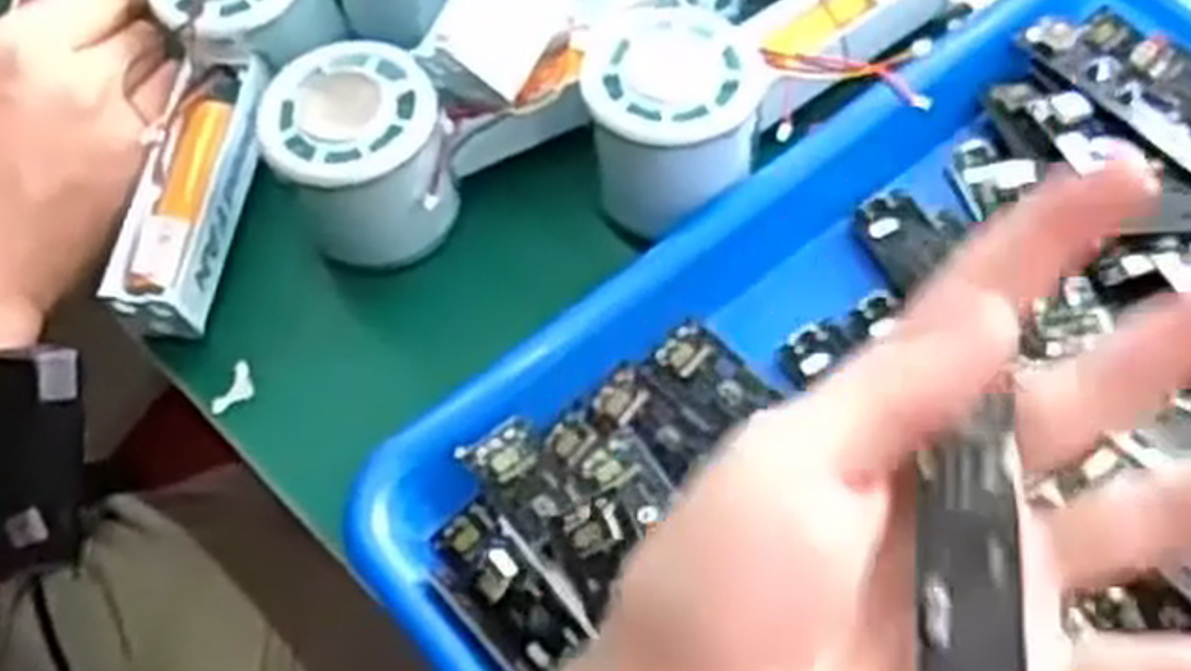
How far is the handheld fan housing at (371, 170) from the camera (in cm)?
49.4
